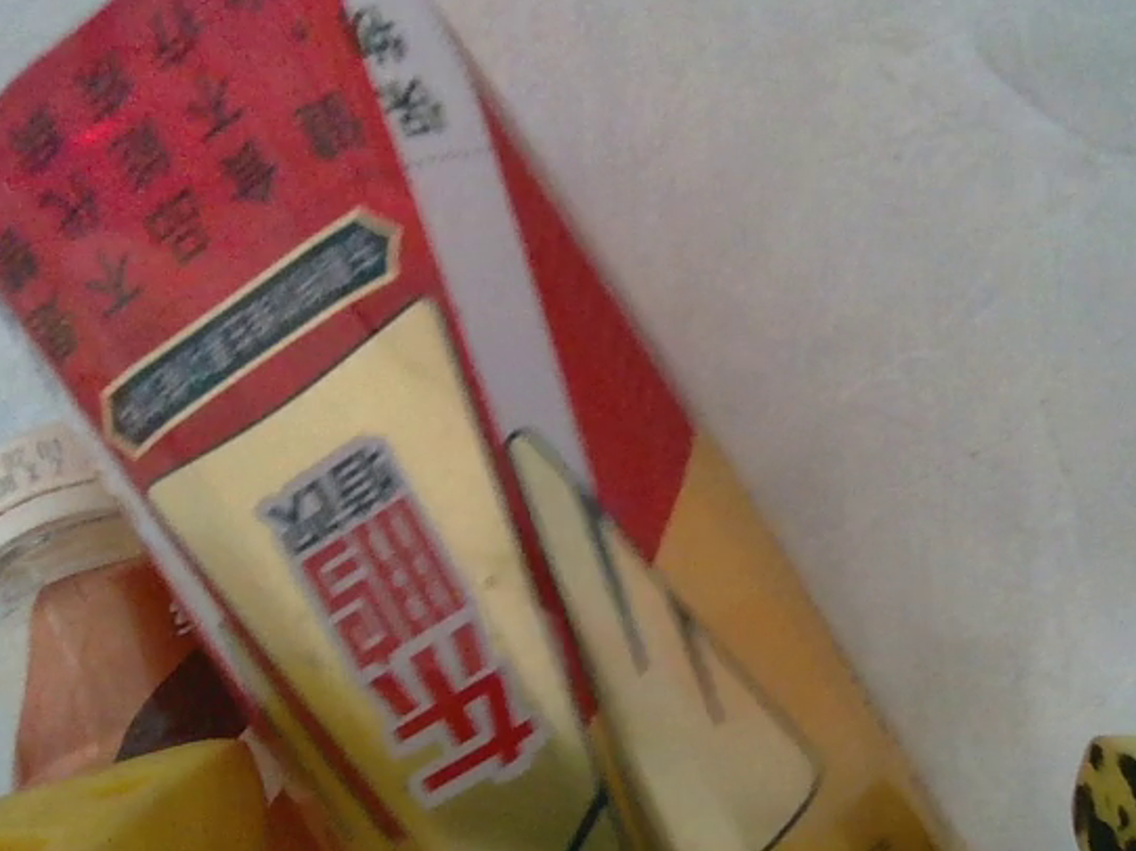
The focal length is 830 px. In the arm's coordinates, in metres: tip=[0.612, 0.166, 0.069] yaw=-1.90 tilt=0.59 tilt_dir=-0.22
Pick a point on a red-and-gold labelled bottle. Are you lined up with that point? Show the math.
Red-and-gold labelled bottle: at (476, 554)
Where the gripper would land: (667, 782)
Error right in the image ≈ -0.015 m
Error up in the image ≈ 0.026 m
Image right, in the arm's axes = (cos(yaw), sin(yaw)) = (cos(-1.90), sin(-1.90)) = (-0.323, -0.946)
Image up, in the arm's axes = (-sin(yaw), cos(yaw)) = (0.946, -0.323)
Move = error right × image right + error up × image up = -0.015 × (-0.323, -0.946) + 0.026 × (0.946, -0.323) = (0.029, 0.006) m
Goal = tip + move = (0.612, 0.166) + (0.029, 0.006) = (0.641, 0.172) m
Length of the move = √(0.029² + 0.006²) = 0.030 m
Lined up (within 0.02 m)? 0.030 ≥ 0.02, so no
